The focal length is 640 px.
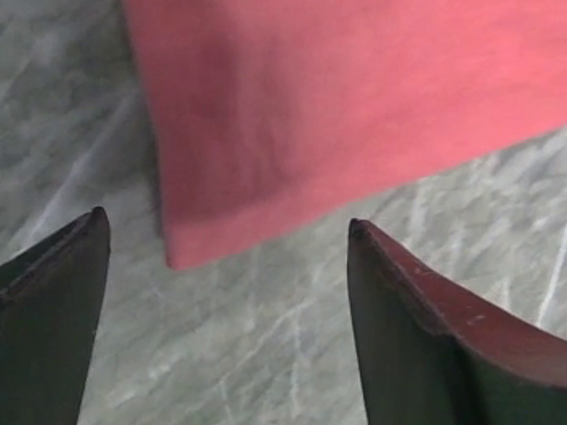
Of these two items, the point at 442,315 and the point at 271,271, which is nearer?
the point at 442,315

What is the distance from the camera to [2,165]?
0.530ft

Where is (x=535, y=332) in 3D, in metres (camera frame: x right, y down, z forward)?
(0.032, 0.015, 0.085)

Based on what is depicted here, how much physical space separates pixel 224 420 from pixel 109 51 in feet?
0.47

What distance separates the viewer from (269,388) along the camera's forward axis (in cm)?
24.8

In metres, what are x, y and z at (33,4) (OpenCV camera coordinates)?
(-0.062, -0.051, 0.150)

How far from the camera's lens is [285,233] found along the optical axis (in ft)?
0.73

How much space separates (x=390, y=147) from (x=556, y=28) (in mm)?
85

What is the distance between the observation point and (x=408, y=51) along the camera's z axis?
0.21 m

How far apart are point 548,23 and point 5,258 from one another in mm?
207

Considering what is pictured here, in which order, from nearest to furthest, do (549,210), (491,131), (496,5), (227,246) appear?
(227,246) → (496,5) → (491,131) → (549,210)

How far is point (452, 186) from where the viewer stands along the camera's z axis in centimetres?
26.0

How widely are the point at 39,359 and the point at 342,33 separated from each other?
13.6 centimetres

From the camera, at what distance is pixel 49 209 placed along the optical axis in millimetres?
173

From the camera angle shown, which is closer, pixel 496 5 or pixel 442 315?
pixel 442 315

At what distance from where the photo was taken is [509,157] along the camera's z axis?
273mm

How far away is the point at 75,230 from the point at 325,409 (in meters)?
0.17

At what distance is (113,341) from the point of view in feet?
0.66

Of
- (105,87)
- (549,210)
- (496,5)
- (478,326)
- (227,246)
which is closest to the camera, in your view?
(478,326)

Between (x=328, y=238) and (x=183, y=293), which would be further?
(x=328, y=238)

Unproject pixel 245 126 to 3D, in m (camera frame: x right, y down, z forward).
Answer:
(-0.011, -0.025, 0.185)

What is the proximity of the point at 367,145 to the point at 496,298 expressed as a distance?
129mm

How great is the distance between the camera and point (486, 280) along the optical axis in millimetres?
298
